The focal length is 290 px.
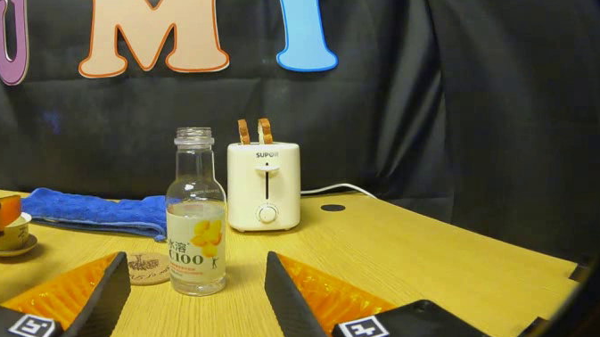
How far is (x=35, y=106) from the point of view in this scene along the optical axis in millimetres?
473

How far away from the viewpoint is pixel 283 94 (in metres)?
0.698

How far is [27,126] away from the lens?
47.7cm

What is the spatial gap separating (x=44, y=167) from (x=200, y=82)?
1.662ft

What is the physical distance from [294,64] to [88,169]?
626 millimetres

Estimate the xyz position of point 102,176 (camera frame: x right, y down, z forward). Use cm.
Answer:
(-49.4, 3.8, 59.4)

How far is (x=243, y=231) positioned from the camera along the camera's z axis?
20.36 inches

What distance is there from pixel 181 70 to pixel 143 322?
0.607 m

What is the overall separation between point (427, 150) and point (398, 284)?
656 mm

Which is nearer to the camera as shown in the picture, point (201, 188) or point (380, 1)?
point (201, 188)

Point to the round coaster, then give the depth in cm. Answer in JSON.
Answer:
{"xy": [150, 267], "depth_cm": 32.7}

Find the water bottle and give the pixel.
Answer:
(195, 217)

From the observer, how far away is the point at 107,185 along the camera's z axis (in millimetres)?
606

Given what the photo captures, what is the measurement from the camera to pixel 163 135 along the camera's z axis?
62.4 centimetres

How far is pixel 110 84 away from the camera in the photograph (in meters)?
0.541

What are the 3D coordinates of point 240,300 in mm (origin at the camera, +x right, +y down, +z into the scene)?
(-54, 172, 288)

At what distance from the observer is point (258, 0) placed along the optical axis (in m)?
0.628

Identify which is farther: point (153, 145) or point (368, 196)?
point (368, 196)

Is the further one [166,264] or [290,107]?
[290,107]
